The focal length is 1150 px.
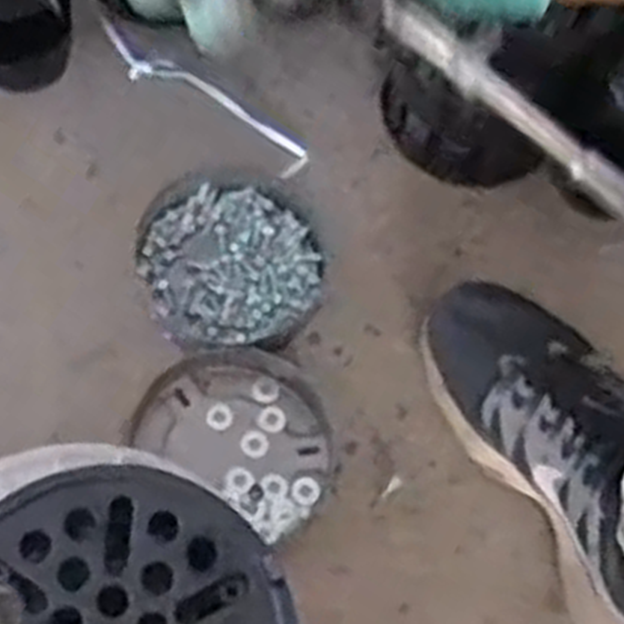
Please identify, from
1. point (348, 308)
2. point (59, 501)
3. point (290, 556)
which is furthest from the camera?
point (348, 308)

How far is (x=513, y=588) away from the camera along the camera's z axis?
2.465 ft

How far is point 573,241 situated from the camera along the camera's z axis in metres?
0.840

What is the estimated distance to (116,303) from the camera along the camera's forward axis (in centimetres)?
79.8

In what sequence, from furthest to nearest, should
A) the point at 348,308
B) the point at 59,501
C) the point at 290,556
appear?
the point at 348,308 > the point at 290,556 > the point at 59,501

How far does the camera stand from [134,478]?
17.36 inches

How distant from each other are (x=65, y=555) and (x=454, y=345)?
0.396 meters

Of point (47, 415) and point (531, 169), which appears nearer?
point (47, 415)

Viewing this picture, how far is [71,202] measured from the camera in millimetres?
832

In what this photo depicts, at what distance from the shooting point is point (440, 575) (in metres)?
0.747

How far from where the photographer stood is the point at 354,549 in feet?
2.445

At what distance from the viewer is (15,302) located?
0.793m

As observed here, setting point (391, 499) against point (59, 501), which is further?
point (391, 499)

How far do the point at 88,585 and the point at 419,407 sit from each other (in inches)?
15.72

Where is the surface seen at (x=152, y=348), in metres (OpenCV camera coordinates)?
(-0.109, 0.025, 0.783)

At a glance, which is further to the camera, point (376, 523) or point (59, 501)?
point (376, 523)

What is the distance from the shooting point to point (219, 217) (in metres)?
0.819

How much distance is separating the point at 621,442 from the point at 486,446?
0.107 metres

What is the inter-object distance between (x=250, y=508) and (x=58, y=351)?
0.560 ft

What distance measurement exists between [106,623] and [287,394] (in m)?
0.370

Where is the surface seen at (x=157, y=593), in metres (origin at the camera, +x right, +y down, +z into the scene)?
(-0.057, 0.104, 0.426)

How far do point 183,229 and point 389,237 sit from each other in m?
0.151

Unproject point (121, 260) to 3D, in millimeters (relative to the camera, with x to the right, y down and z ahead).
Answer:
(-136, -37, 811)
